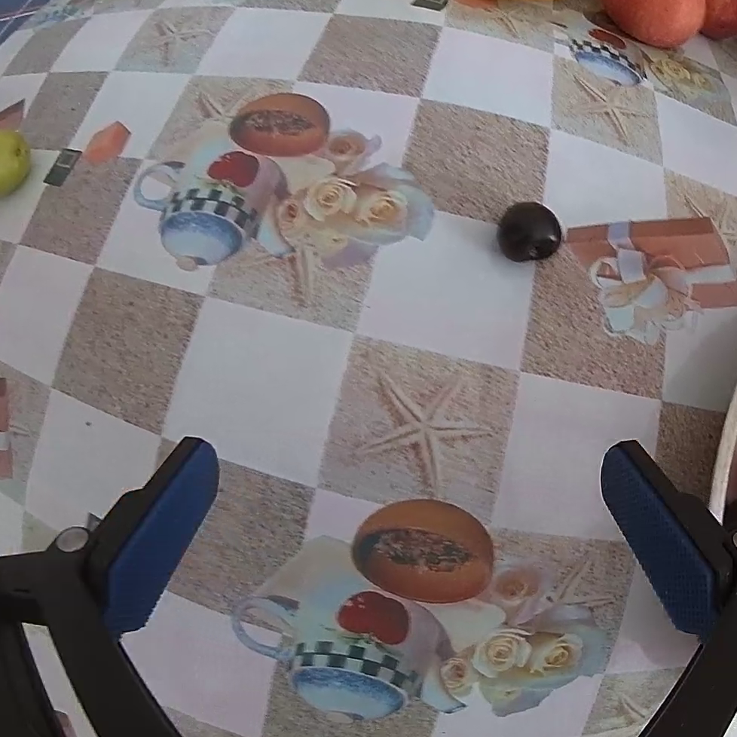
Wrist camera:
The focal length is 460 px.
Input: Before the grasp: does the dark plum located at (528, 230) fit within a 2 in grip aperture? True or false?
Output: true
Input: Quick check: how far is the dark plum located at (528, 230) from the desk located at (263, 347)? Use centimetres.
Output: Roughly 11.4 cm in a straight line.
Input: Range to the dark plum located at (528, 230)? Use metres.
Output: The depth is 0.176 m.
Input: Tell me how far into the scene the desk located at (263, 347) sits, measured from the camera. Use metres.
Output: Roughly 0.177 m.
